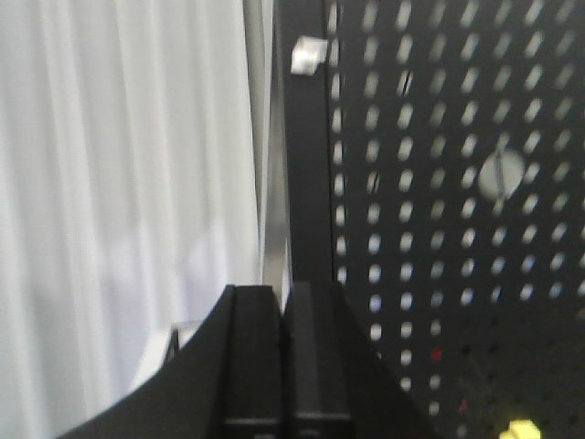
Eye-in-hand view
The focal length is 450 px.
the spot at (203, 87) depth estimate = 883 mm.
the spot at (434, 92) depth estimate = 220 mm.
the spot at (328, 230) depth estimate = 224 mm.
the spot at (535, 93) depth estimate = 224 mm.
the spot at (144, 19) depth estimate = 846 mm.
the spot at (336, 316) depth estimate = 97 mm.
